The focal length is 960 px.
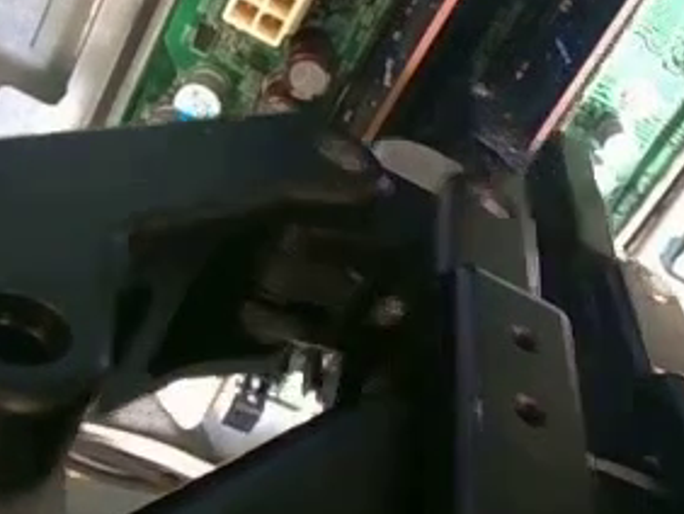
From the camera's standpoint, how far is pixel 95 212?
0.086 metres

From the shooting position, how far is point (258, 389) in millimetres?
186

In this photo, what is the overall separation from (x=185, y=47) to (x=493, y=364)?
0.103m

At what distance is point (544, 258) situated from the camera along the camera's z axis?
0.132 meters

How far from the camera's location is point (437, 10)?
13.3 centimetres

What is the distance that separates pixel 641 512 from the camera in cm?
8.7

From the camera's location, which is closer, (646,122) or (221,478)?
(221,478)

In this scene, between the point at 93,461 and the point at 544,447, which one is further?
the point at 93,461

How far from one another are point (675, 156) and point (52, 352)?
130 mm

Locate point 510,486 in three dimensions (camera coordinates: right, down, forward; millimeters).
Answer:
(13, 18, 73)

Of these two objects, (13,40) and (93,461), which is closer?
(13,40)

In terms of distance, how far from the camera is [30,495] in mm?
73

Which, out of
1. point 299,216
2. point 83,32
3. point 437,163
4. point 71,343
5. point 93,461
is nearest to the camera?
point 71,343

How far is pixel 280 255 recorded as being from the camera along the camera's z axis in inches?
4.08

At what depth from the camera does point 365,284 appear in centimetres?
10.9

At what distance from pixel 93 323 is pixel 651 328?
0.223ft

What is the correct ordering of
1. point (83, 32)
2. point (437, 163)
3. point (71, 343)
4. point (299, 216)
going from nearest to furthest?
point (71, 343)
point (299, 216)
point (437, 163)
point (83, 32)

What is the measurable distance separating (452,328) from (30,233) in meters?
0.038

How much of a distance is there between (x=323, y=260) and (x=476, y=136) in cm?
4.6

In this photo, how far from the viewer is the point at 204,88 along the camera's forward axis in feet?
0.540

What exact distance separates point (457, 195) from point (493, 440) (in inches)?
1.97

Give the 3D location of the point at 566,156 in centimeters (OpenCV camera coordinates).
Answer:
(3.5, -1.6, 14.6)

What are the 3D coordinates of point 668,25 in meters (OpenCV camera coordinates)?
(0.057, -0.040, 0.160)
